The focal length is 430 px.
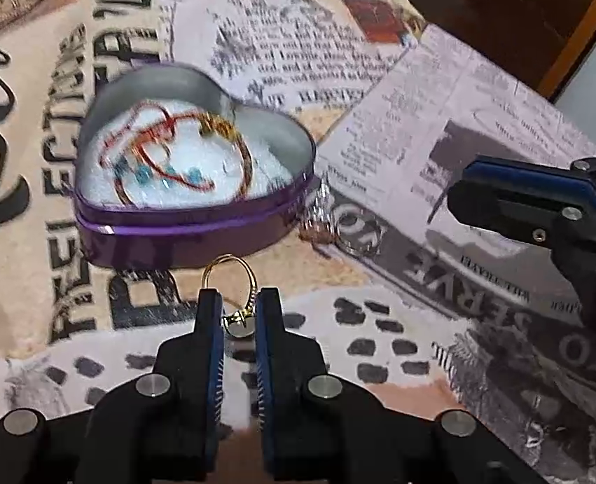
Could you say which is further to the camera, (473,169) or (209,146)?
(209,146)

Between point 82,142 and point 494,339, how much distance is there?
0.18m

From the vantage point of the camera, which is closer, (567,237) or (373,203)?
(567,237)

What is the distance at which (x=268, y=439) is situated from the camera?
0.08m

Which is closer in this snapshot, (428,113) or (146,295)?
(146,295)

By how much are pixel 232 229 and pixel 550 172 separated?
0.12 metres

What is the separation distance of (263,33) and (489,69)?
0.625ft

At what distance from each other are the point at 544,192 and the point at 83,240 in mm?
163

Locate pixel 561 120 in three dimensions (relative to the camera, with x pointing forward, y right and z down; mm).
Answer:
(297, 221, -91)

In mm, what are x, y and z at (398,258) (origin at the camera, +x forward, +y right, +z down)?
(190, 45, 8)

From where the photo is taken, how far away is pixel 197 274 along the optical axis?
162mm

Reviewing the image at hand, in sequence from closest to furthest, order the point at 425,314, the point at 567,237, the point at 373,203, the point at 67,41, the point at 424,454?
the point at 424,454
the point at 567,237
the point at 425,314
the point at 373,203
the point at 67,41

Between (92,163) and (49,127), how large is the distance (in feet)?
0.19

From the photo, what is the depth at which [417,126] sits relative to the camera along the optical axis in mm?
249

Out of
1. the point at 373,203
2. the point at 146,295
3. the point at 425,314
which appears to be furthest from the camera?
the point at 373,203

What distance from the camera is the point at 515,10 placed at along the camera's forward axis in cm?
161.6

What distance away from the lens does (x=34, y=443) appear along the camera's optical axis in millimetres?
60

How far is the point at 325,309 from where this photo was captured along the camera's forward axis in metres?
0.16

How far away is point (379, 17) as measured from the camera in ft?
1.05

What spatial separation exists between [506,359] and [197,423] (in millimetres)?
132

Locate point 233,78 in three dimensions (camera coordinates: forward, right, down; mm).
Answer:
(238, -37, -96)

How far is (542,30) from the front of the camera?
1.54 m

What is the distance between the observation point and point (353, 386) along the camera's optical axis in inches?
3.29
